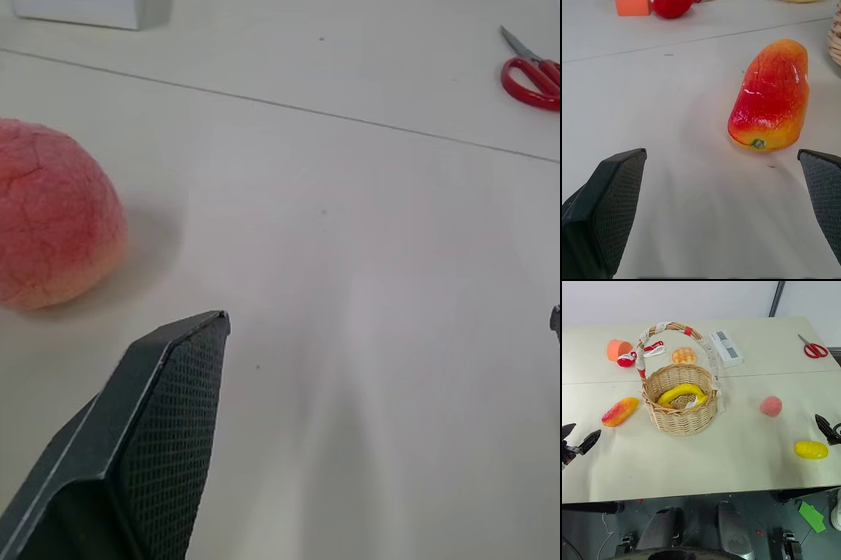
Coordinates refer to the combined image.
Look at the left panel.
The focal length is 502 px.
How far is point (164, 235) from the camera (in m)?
0.208
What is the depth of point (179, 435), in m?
0.073
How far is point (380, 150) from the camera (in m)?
0.277
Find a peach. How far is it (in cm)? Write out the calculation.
Location: (28, 211)
Opposite edges: (36, 124), (36, 308)
Size in the image = 308 - 124 = 184 px
Actual size ≈ 6.1 cm
Distance from the camera = focal length * actual size / size in the image = 502 * 6.1 / 184 = 16.6 cm
